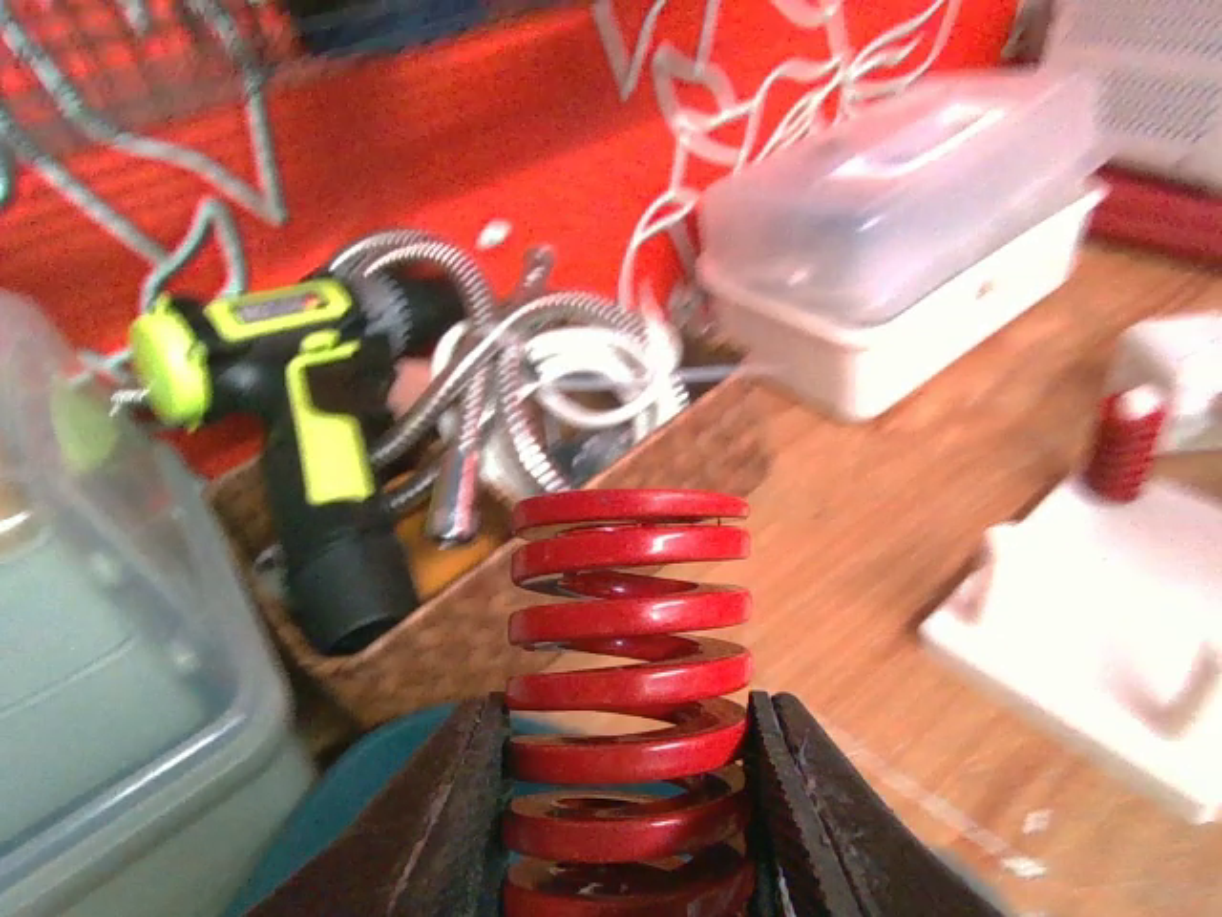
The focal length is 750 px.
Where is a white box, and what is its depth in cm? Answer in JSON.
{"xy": [850, 371], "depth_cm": 45.2}
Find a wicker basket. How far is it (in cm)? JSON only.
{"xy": [447, 654], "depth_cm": 31.6}
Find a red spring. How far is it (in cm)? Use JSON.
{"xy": [604, 851], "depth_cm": 7.2}
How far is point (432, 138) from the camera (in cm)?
43.1
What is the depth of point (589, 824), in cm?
7.3
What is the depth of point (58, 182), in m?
0.34
